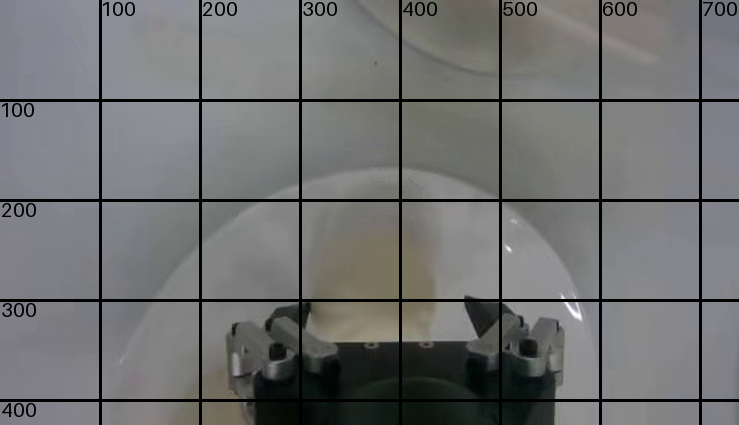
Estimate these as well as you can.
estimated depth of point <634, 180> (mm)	314
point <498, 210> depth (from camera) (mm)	255
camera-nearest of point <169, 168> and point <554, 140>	point <169, 168>
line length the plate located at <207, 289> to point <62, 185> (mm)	98
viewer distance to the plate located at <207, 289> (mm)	211
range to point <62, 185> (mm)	208
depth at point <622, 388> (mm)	311
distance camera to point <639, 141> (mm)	316
